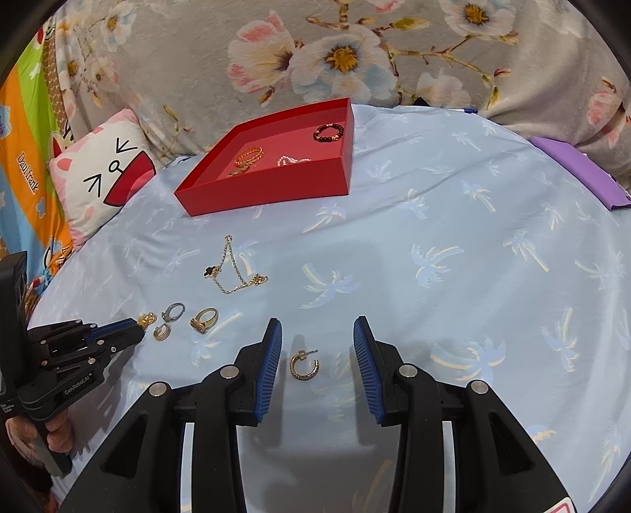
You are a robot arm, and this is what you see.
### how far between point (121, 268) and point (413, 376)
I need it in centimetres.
Approximately 38.9 cm

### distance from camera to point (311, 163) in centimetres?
Approximately 23.8 cm

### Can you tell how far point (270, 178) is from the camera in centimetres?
Approximately 26.0 cm

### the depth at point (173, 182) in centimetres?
Approximately 46.5 cm

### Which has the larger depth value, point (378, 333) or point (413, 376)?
Point (378, 333)

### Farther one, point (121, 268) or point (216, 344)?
Point (121, 268)

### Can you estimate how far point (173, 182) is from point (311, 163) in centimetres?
Approximately 40.3 cm

